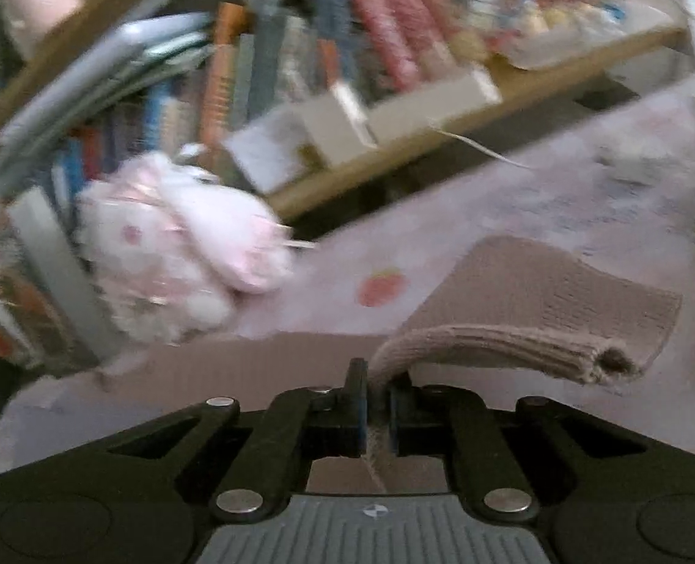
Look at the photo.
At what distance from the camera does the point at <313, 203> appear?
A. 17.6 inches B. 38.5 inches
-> A. 17.6 inches
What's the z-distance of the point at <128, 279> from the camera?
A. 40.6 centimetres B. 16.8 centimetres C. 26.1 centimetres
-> A. 40.6 centimetres
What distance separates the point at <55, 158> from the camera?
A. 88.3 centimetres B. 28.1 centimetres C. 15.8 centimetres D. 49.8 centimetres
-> D. 49.8 centimetres
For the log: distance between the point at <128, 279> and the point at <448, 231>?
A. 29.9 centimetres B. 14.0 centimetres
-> A. 29.9 centimetres
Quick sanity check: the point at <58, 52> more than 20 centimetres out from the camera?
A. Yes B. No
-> A. Yes
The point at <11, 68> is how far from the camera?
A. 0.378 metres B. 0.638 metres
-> A. 0.378 metres
